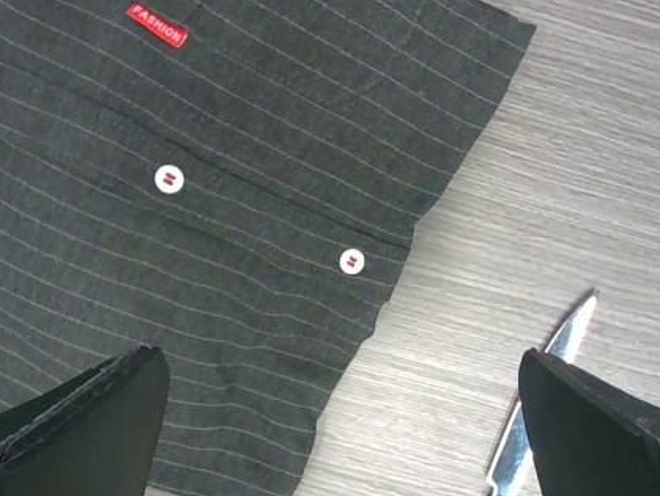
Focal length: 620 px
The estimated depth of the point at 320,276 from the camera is 0.278 m.
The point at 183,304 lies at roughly 0.275 m from the camera.
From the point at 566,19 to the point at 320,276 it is 0.169 m.
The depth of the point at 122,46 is 0.251 m.
